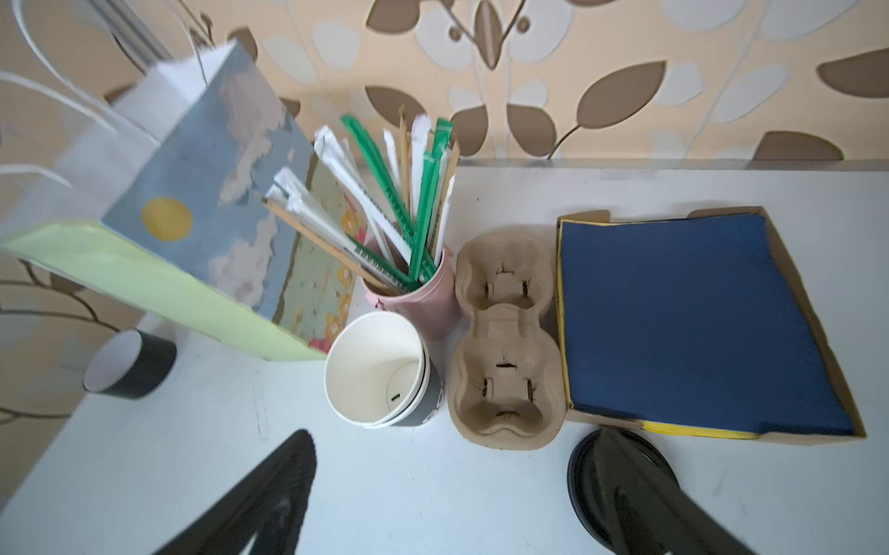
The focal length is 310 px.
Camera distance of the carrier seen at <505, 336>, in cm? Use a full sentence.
The z-distance from the camera to the carrier seen at <505, 336> is 30.8 centimetres.
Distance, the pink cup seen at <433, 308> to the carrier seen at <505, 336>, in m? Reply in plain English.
Straight-line distance, the pink cup seen at <433, 308> to the carrier seen at <505, 336>: 0.081 metres.
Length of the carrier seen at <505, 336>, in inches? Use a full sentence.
The actual length of the carrier seen at <505, 336> is close to 8.4 inches.
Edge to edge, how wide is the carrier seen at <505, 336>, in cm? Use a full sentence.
The carrier seen at <505, 336> measures 9.2 centimetres across.
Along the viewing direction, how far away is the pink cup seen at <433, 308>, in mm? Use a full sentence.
Measured from the camera, the pink cup seen at <433, 308> is 336 millimetres away.
